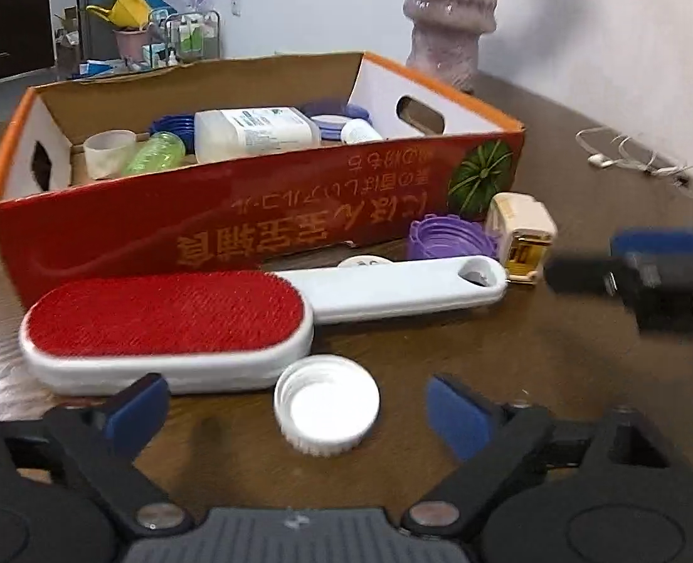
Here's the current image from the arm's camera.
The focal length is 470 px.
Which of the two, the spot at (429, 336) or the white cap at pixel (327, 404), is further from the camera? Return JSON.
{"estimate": "spot at (429, 336)"}
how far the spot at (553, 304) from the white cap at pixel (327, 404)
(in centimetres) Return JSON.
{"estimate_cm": 16.4}
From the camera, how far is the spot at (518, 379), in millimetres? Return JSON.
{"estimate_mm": 217}
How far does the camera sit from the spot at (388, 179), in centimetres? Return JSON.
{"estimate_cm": 26.1}
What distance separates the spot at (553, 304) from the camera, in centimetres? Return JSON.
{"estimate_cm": 26.6}
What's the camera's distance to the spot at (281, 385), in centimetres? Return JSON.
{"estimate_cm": 18.0}
